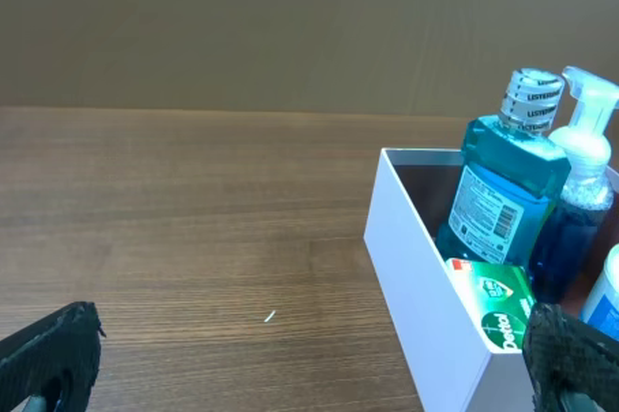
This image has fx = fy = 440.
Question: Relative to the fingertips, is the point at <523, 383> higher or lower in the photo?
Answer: lower

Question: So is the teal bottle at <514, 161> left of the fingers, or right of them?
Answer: right

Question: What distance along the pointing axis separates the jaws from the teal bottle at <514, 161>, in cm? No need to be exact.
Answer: approx. 19 cm

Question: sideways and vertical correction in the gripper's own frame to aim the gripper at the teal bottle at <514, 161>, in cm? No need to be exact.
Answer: right: 13 cm, down: 5 cm

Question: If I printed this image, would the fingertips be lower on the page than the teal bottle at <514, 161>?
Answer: yes

